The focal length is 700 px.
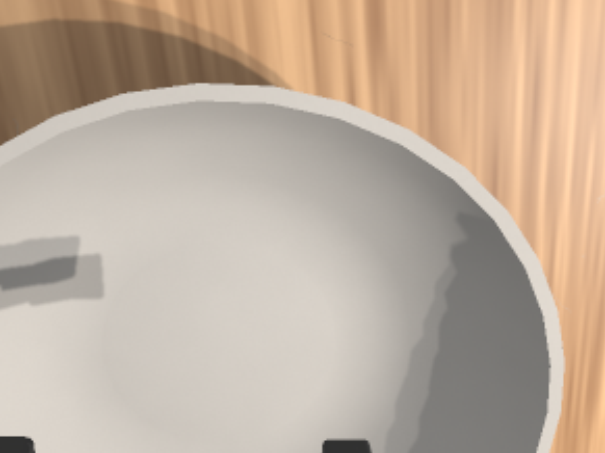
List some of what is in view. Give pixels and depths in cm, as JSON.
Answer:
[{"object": "bowl", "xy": [215, 362], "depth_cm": 18.0}]

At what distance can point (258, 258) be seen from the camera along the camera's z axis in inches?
6.71

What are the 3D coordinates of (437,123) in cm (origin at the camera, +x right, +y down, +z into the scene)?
(3.1, -2.4, 16.8)

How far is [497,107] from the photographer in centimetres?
16.8

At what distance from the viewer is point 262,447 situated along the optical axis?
0.192m

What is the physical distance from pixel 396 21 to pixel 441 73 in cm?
1.6

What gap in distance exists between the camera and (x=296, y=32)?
0.156 metres

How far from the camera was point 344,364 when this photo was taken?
0.185m

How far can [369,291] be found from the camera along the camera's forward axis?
17.6cm

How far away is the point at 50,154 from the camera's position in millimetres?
129

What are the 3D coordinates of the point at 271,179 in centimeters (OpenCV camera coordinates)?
(-0.7, -1.0, 15.7)

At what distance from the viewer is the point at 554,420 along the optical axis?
15.6cm
